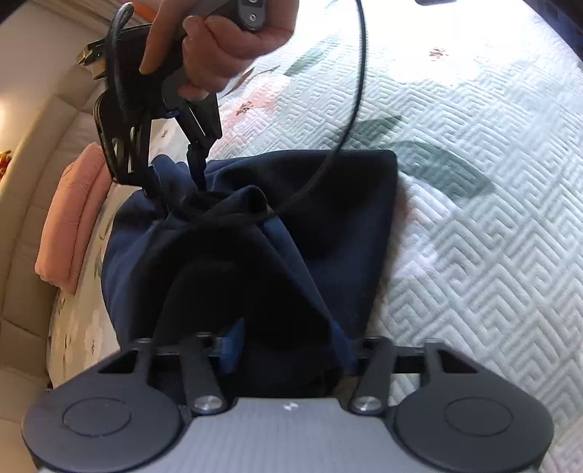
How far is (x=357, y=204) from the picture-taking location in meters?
0.19

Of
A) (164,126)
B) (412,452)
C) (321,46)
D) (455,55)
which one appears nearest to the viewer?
(412,452)

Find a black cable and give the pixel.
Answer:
(350,120)

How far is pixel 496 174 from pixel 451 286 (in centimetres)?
9.3

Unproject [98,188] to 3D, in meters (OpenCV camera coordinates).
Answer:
(-0.797, -0.288, 0.892)

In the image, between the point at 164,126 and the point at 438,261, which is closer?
the point at 438,261

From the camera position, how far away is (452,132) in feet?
0.58

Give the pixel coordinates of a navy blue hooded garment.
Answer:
(328, 218)

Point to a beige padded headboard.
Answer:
(33,153)

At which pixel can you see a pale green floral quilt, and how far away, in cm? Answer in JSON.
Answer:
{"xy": [473, 237], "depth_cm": 14.7}

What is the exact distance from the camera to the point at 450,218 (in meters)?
0.16

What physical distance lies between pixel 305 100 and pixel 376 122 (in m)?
0.12

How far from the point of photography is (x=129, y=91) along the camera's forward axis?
15.3cm

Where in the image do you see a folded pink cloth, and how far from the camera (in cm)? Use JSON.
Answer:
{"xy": [73, 215], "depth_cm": 81.8}

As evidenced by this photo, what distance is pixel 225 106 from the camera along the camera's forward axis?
460 millimetres

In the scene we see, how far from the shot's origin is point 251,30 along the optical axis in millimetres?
124

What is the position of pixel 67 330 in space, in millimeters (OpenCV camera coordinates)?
(-968, 314, 844)

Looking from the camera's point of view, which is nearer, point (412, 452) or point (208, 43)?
point (412, 452)

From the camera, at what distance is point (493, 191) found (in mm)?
146

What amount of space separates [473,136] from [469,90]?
0.06 meters

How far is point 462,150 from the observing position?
6.66 inches

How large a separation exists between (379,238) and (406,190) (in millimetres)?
47
